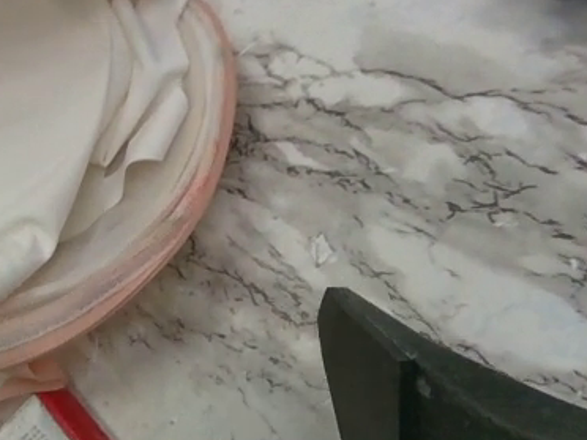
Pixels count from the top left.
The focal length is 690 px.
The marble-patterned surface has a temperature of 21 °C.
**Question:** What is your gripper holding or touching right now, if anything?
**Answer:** Nothing that can be seen

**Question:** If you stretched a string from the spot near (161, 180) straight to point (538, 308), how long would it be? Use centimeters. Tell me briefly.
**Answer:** They're about 12.0 centimeters apart.

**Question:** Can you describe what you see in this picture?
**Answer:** A round, pink-rimmed item with crumpled white material sits on a grey and white marble-patterned surface, with a red and white object at the bottom left and a dark gripper finger at the lower right.

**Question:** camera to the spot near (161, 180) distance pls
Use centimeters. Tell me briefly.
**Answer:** Around 22.6 centimeters.

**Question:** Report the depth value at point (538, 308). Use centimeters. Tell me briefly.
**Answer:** Point (538, 308) sits about 20.9 centimeters away.

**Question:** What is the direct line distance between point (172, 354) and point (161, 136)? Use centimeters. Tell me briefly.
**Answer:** It comes to 7.3 centimeters.

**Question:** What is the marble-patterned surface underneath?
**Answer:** It is under the round pinkish-rimmed item with the white material in it.

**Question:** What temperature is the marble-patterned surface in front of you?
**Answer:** 21 °C

